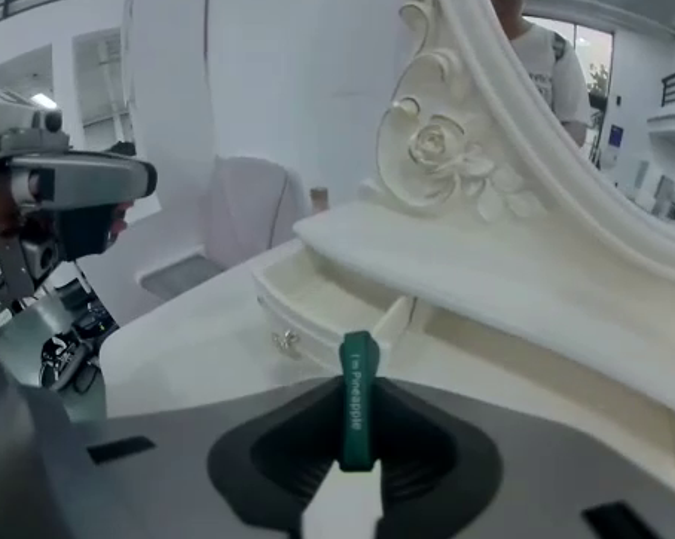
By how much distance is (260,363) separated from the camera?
225 millimetres

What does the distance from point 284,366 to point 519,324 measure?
21.7 cm

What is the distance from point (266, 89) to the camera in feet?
1.421

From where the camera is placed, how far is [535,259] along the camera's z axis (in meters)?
0.194

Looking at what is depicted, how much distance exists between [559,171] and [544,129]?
0.041 meters

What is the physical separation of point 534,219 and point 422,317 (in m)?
0.164

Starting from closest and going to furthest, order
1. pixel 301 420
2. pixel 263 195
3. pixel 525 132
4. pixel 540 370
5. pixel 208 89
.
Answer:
1. pixel 301 420
2. pixel 525 132
3. pixel 540 370
4. pixel 263 195
5. pixel 208 89

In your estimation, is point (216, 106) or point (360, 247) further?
point (216, 106)

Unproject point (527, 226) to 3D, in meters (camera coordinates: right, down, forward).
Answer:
(0.204, -0.047, 0.191)

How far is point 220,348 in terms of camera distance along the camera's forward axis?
0.241 metres

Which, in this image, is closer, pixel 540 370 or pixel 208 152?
pixel 540 370

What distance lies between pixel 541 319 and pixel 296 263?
25.0 centimetres

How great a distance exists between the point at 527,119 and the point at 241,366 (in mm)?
373

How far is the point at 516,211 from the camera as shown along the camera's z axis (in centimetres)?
19.3

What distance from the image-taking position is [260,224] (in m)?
0.560

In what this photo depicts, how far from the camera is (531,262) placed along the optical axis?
19.8 centimetres

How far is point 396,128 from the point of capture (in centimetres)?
24.4

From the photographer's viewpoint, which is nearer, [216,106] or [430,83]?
[430,83]

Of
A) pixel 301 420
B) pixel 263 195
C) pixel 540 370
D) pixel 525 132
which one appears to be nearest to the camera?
pixel 301 420

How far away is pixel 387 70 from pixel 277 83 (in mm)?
283

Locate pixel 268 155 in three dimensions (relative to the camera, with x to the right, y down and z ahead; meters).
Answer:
(-0.179, -0.287, 0.525)

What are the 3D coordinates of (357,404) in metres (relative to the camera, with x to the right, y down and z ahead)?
(0.008, 0.062, 0.094)

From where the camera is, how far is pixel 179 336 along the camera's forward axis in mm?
254
